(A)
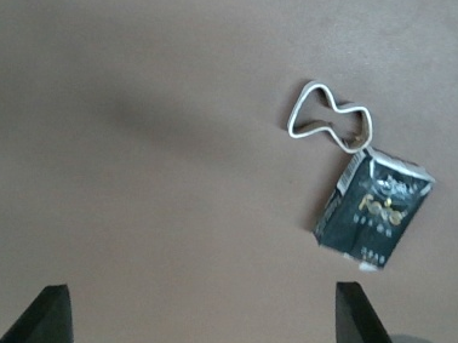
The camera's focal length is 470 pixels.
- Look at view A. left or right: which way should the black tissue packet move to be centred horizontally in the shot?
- left
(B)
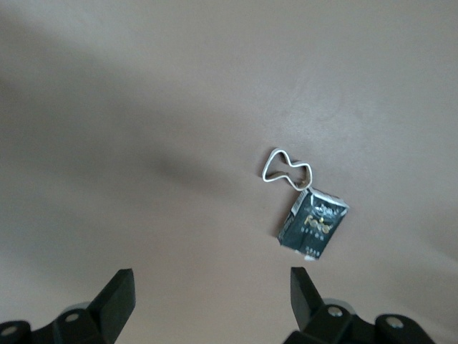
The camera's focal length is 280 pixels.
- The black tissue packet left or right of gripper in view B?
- right
